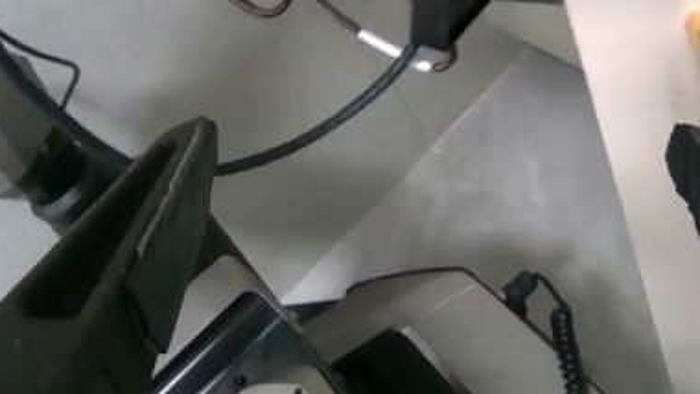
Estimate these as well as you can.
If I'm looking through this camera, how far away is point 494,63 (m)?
Depth: 1.056m.

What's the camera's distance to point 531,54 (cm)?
The camera is 106.6cm from point 531,54.

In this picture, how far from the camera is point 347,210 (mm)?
I'd estimate 1074mm.

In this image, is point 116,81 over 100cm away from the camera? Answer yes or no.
no

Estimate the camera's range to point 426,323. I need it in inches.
About 26.4in.

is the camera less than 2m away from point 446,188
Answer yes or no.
yes

